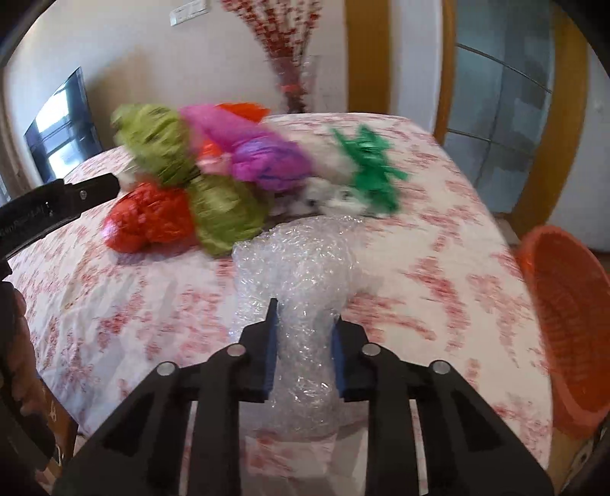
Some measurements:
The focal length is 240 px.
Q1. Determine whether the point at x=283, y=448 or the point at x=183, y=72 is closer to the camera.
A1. Between the point at x=283, y=448 and the point at x=183, y=72, the lens is nearest to the point at x=283, y=448.

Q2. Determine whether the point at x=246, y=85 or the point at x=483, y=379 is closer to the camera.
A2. Between the point at x=246, y=85 and the point at x=483, y=379, the lens is nearest to the point at x=483, y=379.

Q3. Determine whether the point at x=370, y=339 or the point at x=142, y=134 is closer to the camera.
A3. Between the point at x=370, y=339 and the point at x=142, y=134, the lens is nearest to the point at x=370, y=339.

